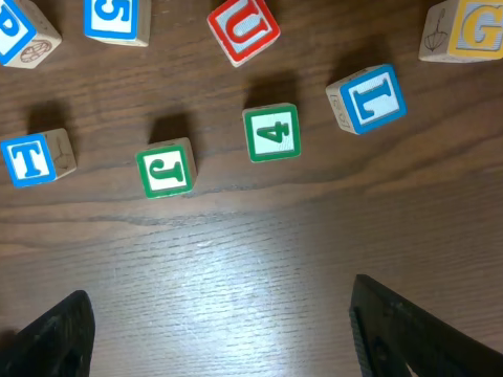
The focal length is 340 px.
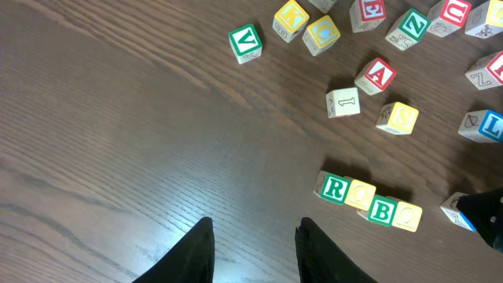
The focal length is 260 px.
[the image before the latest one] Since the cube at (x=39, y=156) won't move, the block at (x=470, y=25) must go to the left in the image to meet it.
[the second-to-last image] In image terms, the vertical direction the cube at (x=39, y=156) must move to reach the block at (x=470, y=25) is up.
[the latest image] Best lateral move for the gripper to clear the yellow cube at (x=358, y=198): left.
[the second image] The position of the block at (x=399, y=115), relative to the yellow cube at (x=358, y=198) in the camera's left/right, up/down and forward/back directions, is 2 inches to the right, 4 inches up and 0 inches back.
